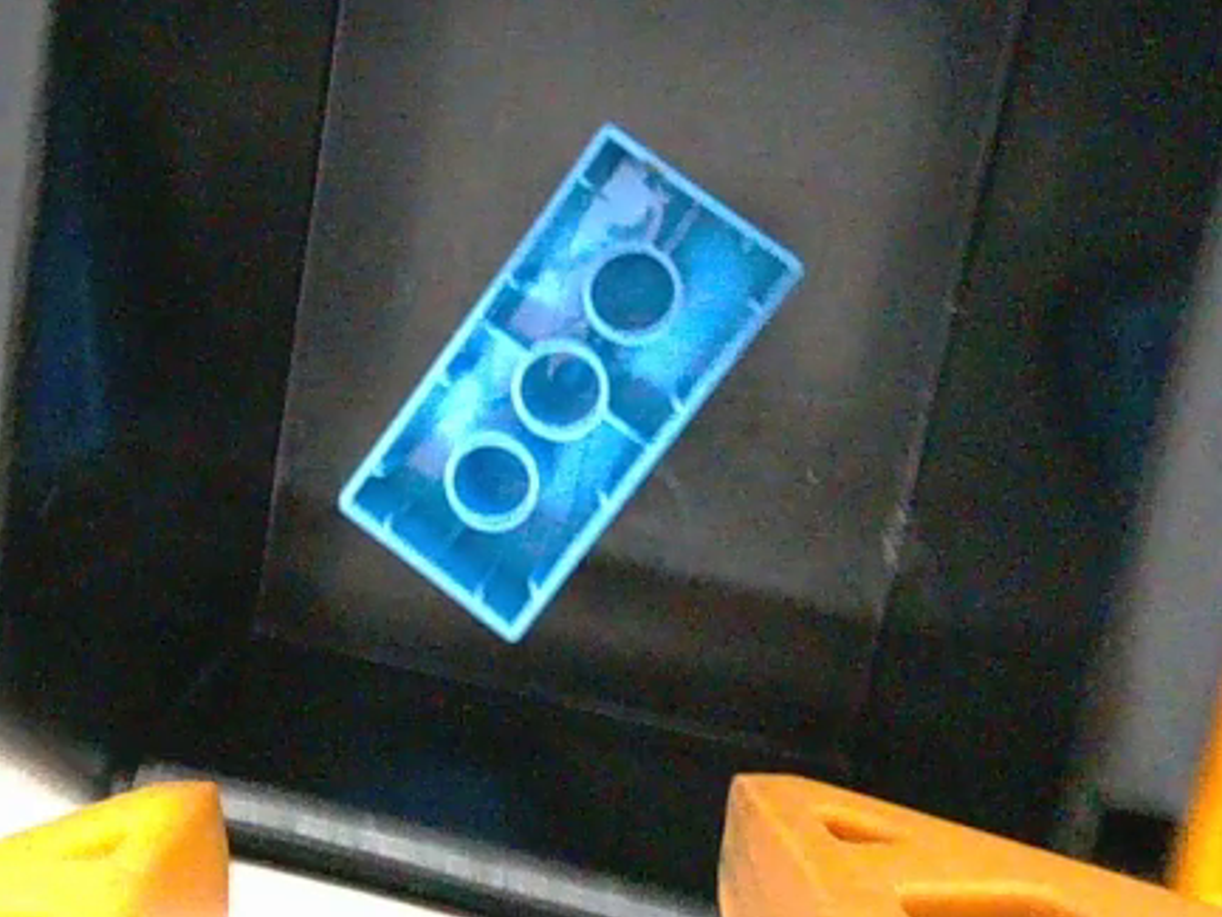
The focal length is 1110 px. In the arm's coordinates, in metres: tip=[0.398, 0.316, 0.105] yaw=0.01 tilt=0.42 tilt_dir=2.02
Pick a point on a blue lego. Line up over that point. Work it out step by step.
Blue lego: pixel (639, 286)
Going straight down, the gripper lands at: (568, 597)
Gap right in the image ≈ 0.012 m
Gap up in the image ≈ 0.048 m
Image right, in the arm's axes = (cos(yaw), sin(yaw)) = (cos(0.01), sin(0.01)) = (1.000, 0.010)
Image up, in the arm's axes = (-sin(yaw), cos(yaw)) = (-0.010, 1.000)
Move = gap right · image right + gap up · image up = 0.012 · (1.000, 0.010) + 0.048 · (-0.010, 1.000) = (0.012, 0.048) m
New position = tip + move = (0.398, 0.316) + (0.012, 0.048) = (0.410, 0.364) m
Length of the move = √(0.012² + 0.048²) = 0.049 m
Lined up to begin with (within 0.02 m)? 0.049 ≥ 0.02, so no
